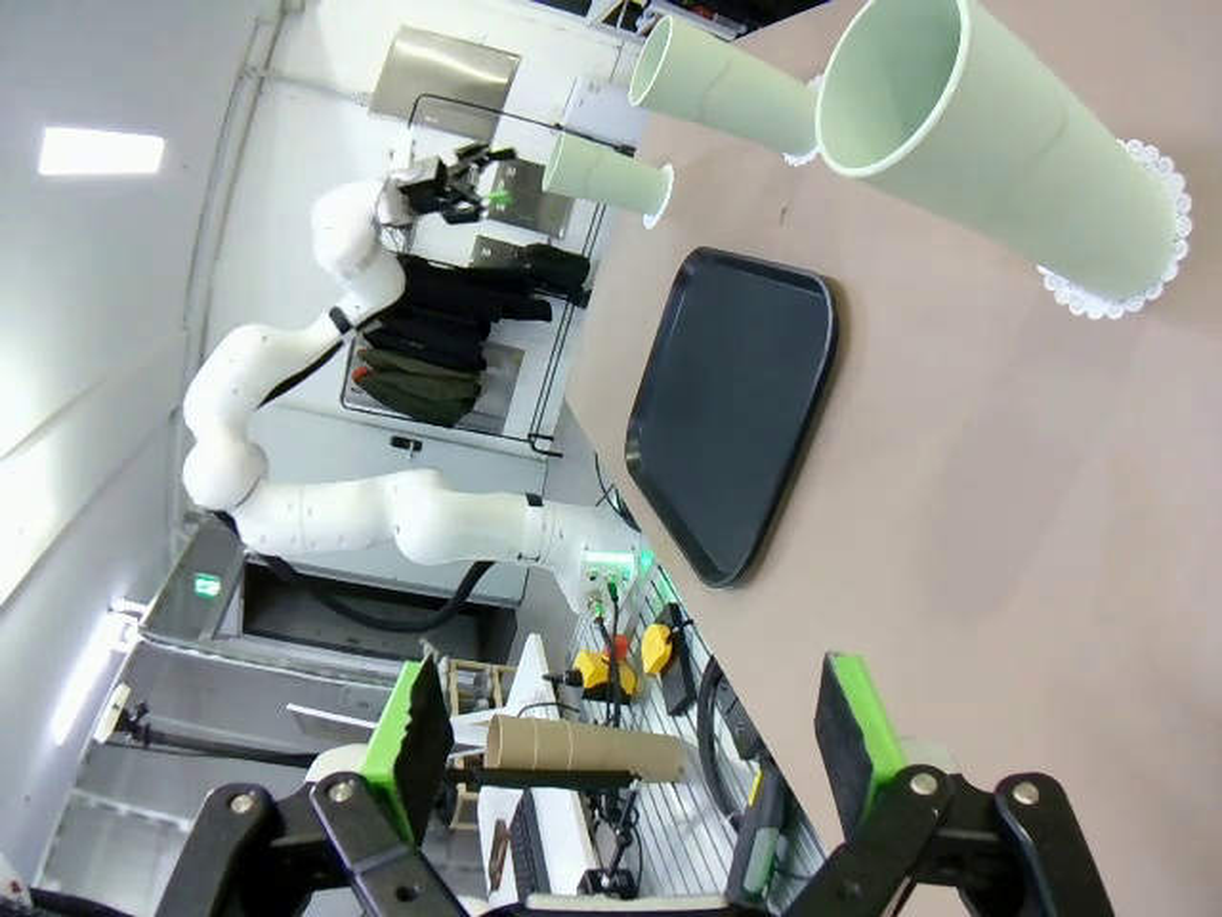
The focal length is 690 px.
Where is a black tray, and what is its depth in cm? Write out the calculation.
Position in the image: (745, 344)
Edge pixels: (680, 544), (773, 264)
Span in pixels = √((773 − 680)² + (544 − 264)²) = 295 px
True span ≈ 26.5 cm
Depth = focal length × true span / span in pixels = 690 × 26.5 / 295 = 62.0 cm
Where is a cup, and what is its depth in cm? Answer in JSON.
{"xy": [940, 109], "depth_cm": 17.3}
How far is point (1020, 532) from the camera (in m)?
0.299
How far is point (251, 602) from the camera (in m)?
5.000
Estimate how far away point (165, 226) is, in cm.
283.3
